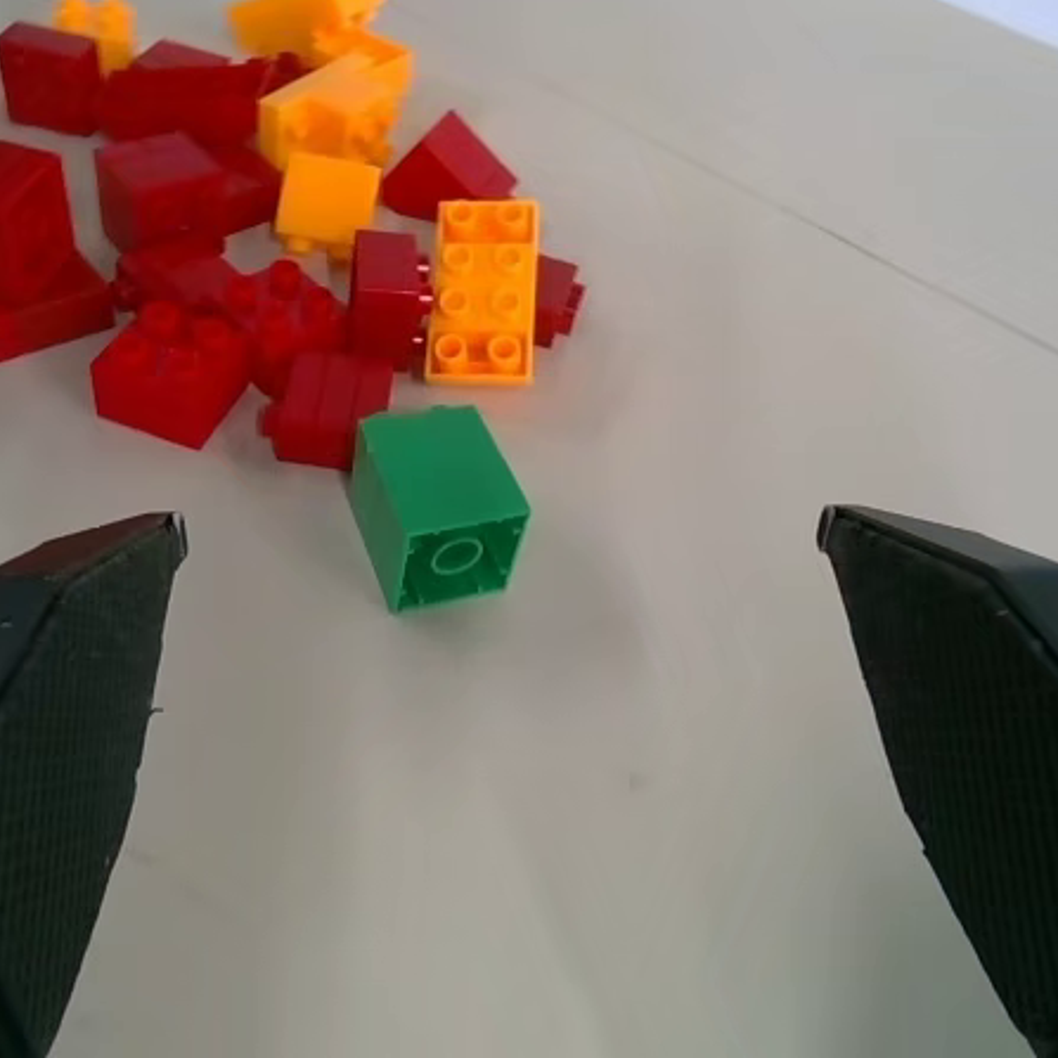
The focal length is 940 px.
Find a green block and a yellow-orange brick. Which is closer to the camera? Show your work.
Green block: at (439, 507), depth ~ 22.2 cm
Yellow-orange brick: at (488, 287), depth ~ 28.9 cm
Comparison: 22.2 < 28.9
Closer: green block
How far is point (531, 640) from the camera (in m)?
0.233
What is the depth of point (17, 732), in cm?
6.3
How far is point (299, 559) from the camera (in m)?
0.239
